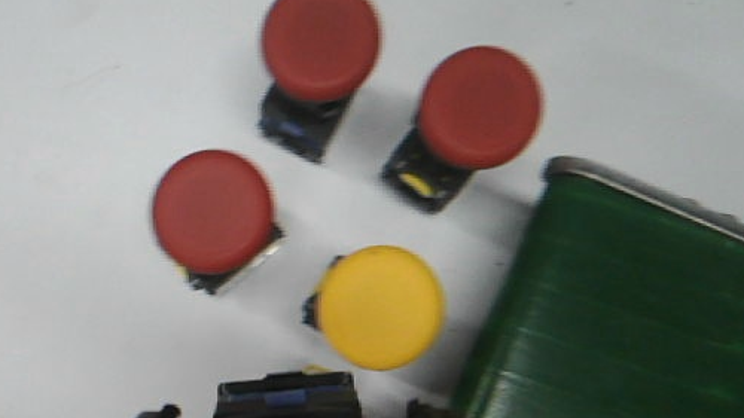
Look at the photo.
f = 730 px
Before I do anything, I need to know how wide the yellow button at column 381, row 304 is. Answer in cm. No need to be exact. Return JSON. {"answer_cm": 4}
